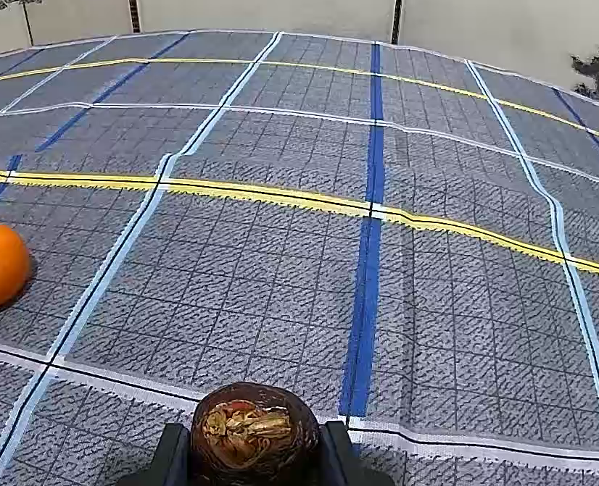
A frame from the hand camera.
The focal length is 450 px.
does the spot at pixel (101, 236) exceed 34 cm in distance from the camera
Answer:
No.
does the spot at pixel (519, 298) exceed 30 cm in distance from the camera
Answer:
No.
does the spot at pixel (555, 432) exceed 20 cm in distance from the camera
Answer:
No.
